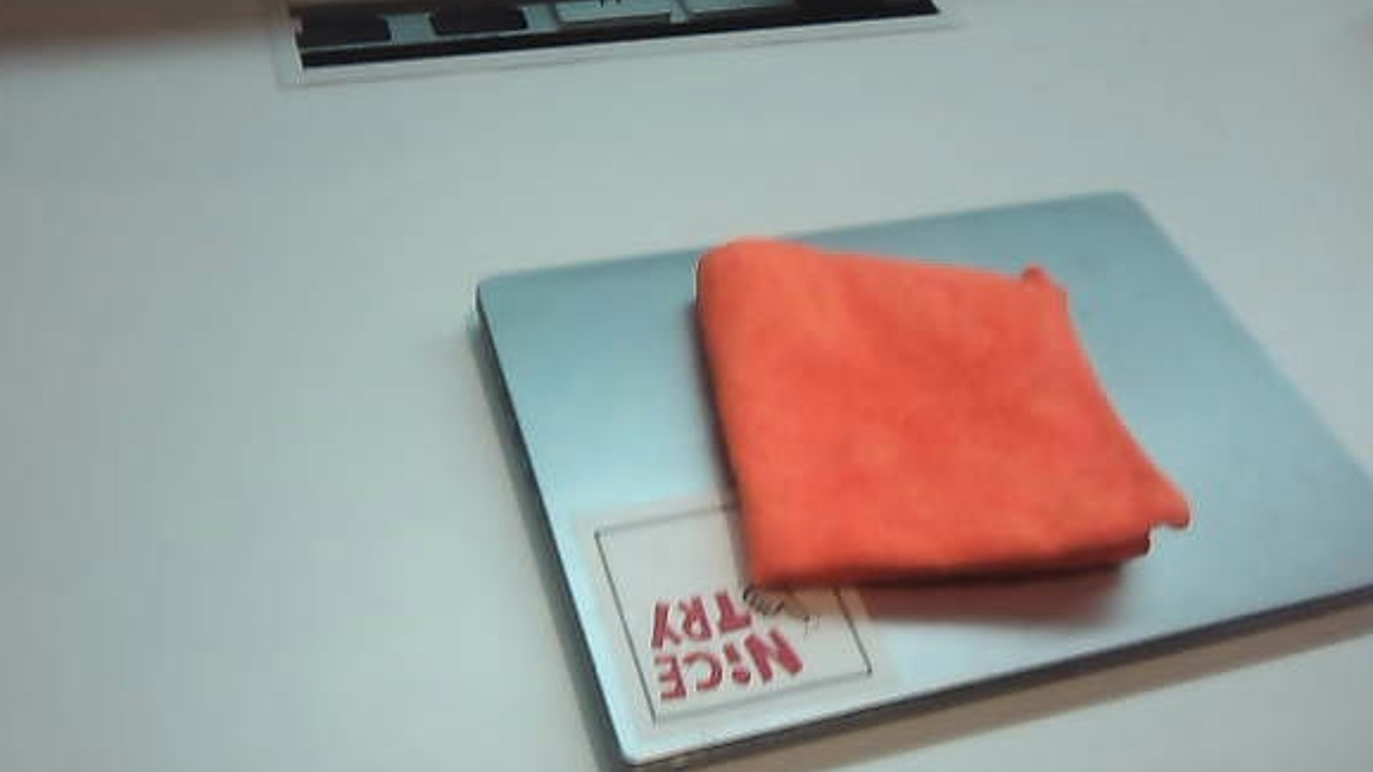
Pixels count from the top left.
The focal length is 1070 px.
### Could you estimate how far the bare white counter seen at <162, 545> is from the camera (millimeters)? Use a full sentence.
The estimated depth of the bare white counter seen at <162, 545> from the camera is 387 mm.

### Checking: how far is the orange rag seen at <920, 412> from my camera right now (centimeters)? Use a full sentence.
The distance from the camera to the orange rag seen at <920, 412> is 40.7 cm.

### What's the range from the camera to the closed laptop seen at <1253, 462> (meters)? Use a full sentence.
In camera coordinates, the closed laptop seen at <1253, 462> has a depth of 0.430 m.

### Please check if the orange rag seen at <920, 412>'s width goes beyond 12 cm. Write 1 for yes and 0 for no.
1

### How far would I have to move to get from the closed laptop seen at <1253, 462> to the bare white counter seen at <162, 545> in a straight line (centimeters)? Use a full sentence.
The distance from the closed laptop seen at <1253, 462> to the bare white counter seen at <162, 545> is 41.7 cm.

